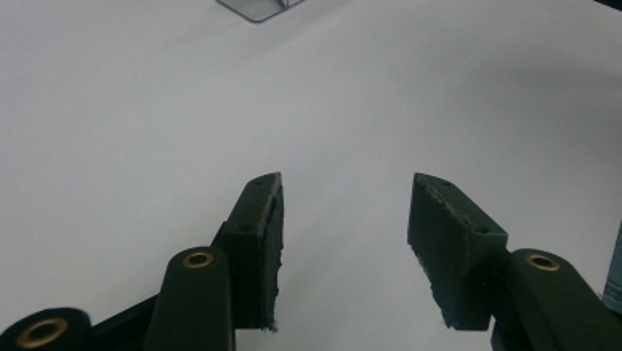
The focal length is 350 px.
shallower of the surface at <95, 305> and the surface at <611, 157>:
surface at <95, 305>
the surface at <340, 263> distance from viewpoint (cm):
19.8
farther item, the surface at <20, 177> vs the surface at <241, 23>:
surface at <241, 23>
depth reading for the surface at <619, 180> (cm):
25.8
